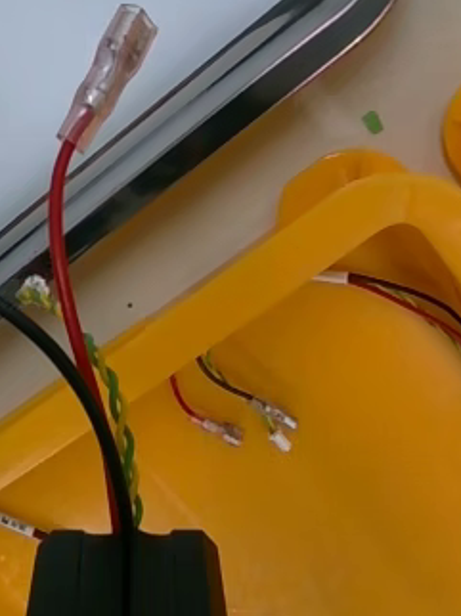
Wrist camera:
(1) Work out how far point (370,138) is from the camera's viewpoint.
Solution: 26.8 cm.
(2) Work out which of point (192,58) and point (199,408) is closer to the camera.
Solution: Point (192,58).
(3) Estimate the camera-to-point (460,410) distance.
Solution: 30.6 cm.
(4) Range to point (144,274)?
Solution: 28.6 cm.
